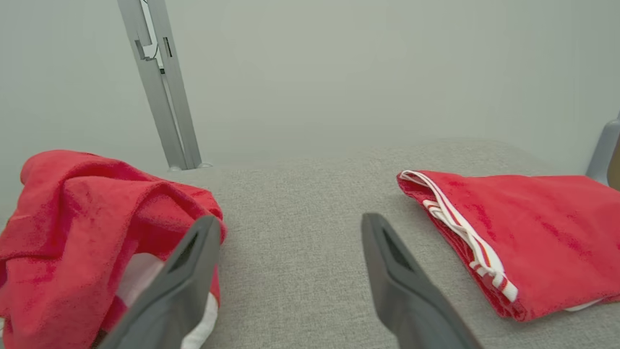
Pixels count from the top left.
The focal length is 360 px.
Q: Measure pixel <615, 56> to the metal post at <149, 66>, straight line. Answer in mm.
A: 958 mm.
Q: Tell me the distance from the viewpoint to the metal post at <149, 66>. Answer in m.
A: 0.674 m.
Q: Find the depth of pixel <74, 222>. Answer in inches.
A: 8.2 in.
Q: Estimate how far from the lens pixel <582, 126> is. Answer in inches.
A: 34.3 in.
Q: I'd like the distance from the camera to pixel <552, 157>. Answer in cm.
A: 89.8 cm.
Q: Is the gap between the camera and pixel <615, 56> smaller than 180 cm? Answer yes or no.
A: Yes.
